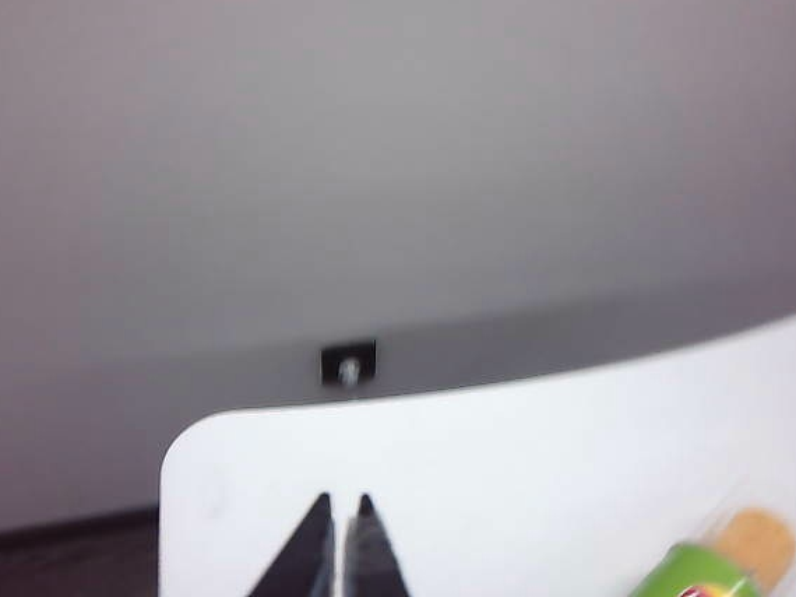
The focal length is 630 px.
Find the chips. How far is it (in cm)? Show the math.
Pixel: (760, 541)
Opposite edges: (732, 519), (789, 568)
Size in the image = √((789 − 732)² + (568 − 519)²) = 75 px
True size ≈ 4.6 cm
Distance from the camera = focal length × true size ÷ size in the image = 630 × 4.6 ÷ 75 = 38.6 cm
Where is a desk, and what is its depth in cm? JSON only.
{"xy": [506, 456], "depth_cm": 50.2}
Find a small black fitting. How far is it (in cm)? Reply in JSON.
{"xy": [349, 365], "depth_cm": 98.9}
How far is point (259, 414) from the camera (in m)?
0.524
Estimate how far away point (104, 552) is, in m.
1.132
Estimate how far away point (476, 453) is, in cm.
50.4
